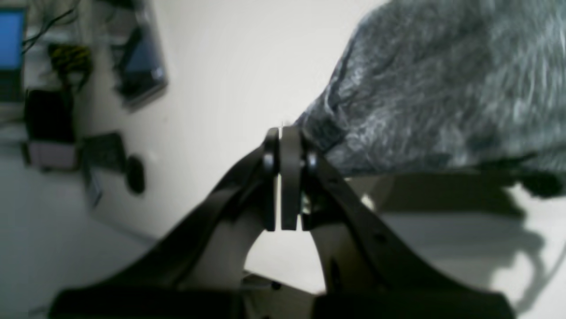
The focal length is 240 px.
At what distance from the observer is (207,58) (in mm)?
344

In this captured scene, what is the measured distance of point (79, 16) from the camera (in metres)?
0.739

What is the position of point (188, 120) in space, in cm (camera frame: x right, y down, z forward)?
(-17.4, -7.2, 41.8)

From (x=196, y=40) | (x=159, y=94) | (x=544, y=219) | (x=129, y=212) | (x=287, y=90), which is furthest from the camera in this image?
(x=129, y=212)

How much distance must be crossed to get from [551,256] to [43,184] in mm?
1808

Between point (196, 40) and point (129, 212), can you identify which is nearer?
point (196, 40)

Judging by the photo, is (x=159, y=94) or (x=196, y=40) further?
(x=159, y=94)

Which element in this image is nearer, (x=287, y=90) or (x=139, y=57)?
(x=287, y=90)

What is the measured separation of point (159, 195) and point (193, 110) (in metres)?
0.303

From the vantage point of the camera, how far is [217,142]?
0.362 metres

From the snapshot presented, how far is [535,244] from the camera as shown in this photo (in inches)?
5.25

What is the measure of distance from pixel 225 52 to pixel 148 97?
317mm

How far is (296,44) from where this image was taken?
0.229 meters

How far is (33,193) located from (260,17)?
1.632 metres

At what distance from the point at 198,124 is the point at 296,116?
0.708ft

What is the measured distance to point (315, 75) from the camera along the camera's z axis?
0.724 ft

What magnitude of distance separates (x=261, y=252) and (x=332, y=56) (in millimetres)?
256

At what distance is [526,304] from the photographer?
138 millimetres

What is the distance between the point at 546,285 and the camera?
132 mm

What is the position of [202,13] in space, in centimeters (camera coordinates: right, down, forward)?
(-11.9, -20.7, 33.2)

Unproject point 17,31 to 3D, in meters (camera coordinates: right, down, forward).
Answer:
(-0.833, -0.401, 0.715)

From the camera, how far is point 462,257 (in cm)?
15.9

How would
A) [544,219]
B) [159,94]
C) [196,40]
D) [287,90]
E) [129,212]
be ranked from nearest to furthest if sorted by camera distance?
[544,219]
[287,90]
[196,40]
[159,94]
[129,212]
